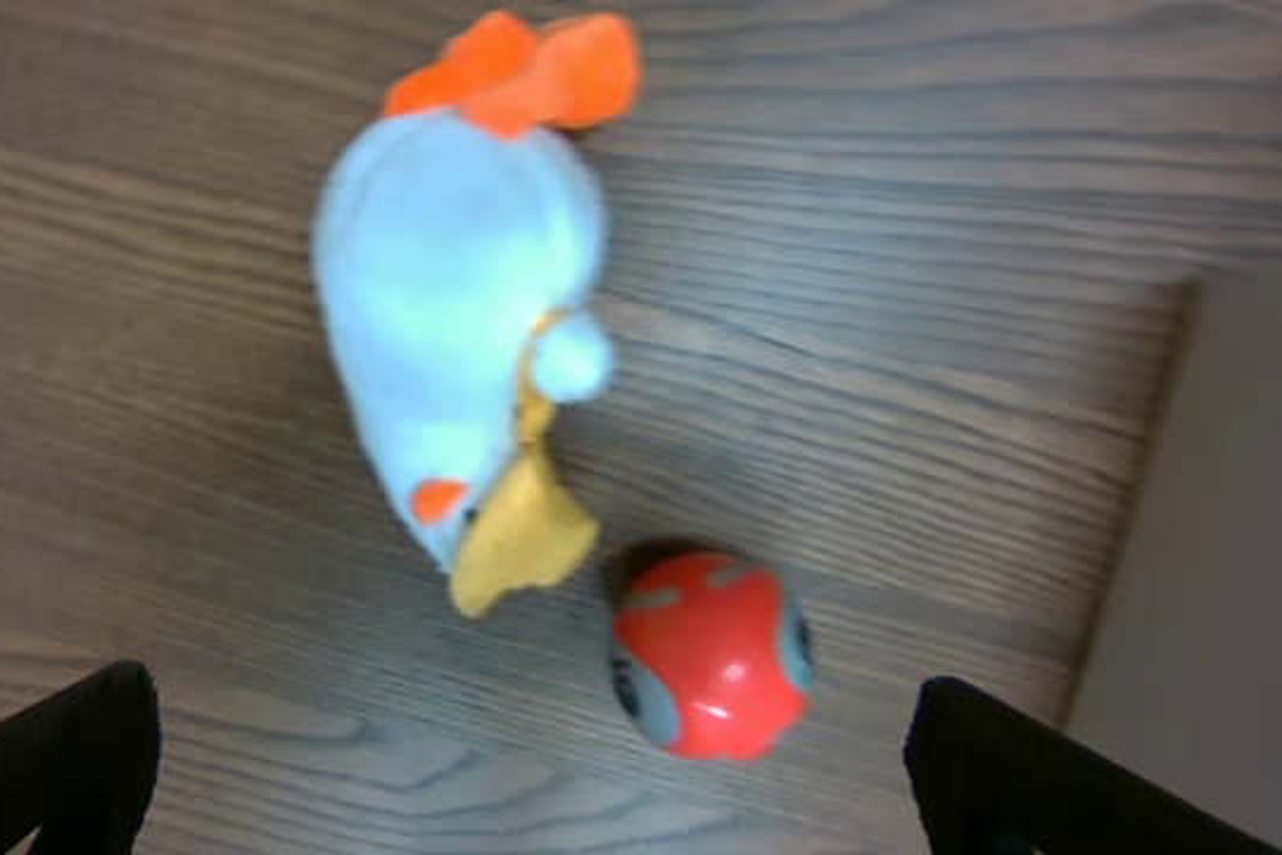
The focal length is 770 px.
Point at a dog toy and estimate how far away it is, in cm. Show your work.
Position in the image: (459, 217)
Edge pixels: (322, 295), (596, 320)
Apparent size = sqrt((596 - 322)^2 + (320 - 295)^2) = 275 px
True size ≈ 6.5 cm
Distance from the camera = focal length * true size / apparent size = 770 * 6.5 / 275 = 18.2 cm
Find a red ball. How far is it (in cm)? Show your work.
Position in the image: (713, 668)
Edge pixels: (713, 554), (713, 756)
Apparent size = 756 - 554 = 202 px
True size ≈ 5.3 cm
Distance from the camera = focal length * true size / apparent size = 770 * 5.3 / 202 = 20.2 cm
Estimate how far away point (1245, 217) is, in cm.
23.0
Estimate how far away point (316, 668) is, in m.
0.266
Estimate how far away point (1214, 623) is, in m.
0.204
